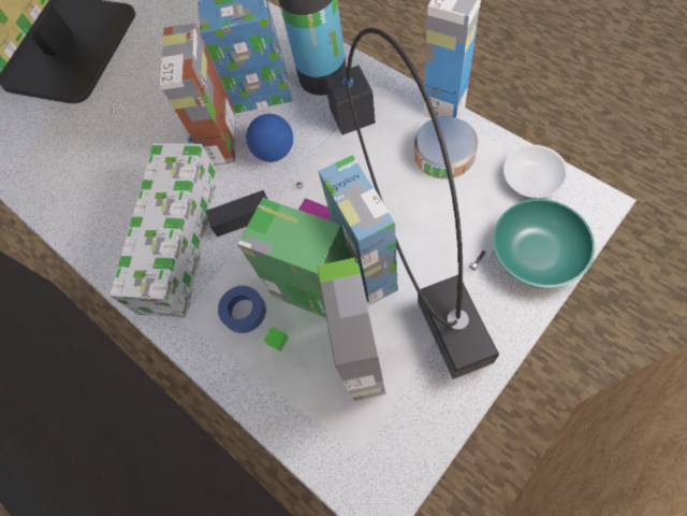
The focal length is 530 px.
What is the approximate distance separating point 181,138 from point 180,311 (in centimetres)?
28.8

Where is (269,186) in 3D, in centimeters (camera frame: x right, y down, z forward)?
(-10.5, -10.2, 76.0)

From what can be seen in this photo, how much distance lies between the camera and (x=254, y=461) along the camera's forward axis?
4.858ft

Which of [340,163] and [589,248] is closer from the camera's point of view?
[340,163]

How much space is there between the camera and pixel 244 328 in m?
0.658

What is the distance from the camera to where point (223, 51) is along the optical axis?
2.327 ft

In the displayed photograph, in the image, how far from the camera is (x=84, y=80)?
872 millimetres

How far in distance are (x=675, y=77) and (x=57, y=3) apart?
1.889m

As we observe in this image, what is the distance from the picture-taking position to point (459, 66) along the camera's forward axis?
26.02 inches

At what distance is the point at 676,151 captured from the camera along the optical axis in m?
1.729

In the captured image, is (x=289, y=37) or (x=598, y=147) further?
(x=598, y=147)

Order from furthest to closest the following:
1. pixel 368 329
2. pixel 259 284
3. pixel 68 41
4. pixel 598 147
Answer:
pixel 598 147, pixel 68 41, pixel 259 284, pixel 368 329

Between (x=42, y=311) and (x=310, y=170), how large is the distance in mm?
873

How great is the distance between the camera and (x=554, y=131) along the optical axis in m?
1.809

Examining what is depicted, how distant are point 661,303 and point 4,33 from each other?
1.665m

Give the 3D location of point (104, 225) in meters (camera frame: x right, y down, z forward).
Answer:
(-0.342, -0.047, 0.764)

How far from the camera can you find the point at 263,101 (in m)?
0.807
